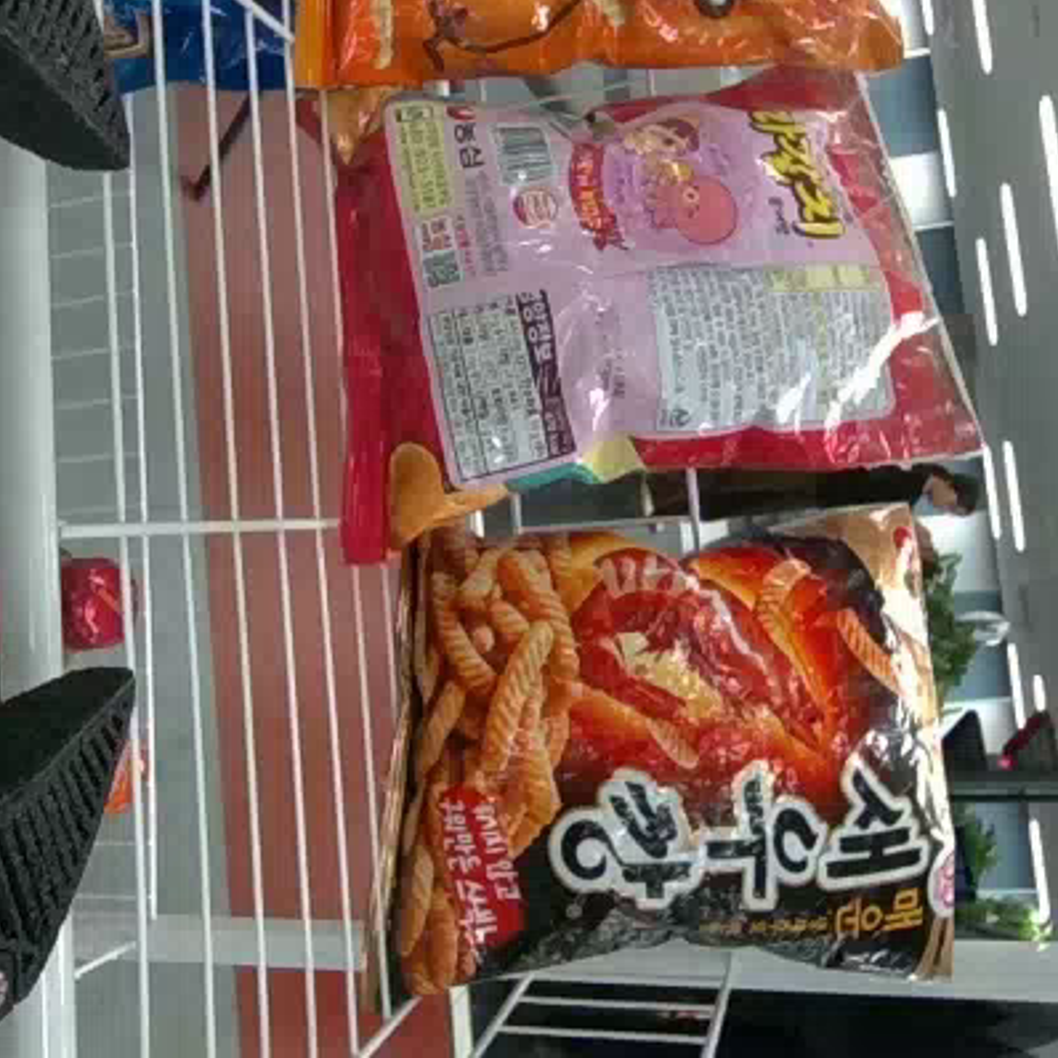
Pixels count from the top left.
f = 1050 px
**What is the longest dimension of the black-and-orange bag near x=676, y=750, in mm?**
192 mm

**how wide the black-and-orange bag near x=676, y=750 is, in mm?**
128 mm

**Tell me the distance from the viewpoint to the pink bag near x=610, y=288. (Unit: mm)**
345 mm

